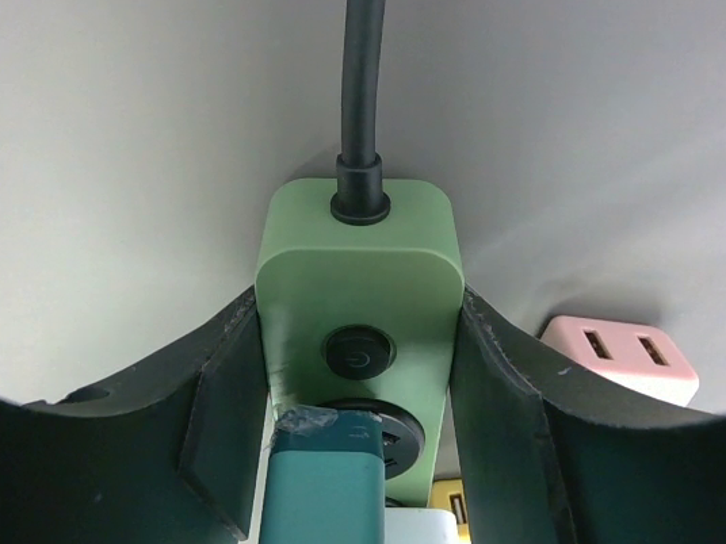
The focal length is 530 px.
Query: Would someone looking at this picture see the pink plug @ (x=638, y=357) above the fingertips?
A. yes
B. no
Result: B
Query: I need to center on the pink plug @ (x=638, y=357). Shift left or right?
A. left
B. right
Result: B
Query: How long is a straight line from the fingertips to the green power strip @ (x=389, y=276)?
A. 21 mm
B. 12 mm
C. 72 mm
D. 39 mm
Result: D
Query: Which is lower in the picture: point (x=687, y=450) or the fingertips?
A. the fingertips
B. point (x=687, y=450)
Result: B
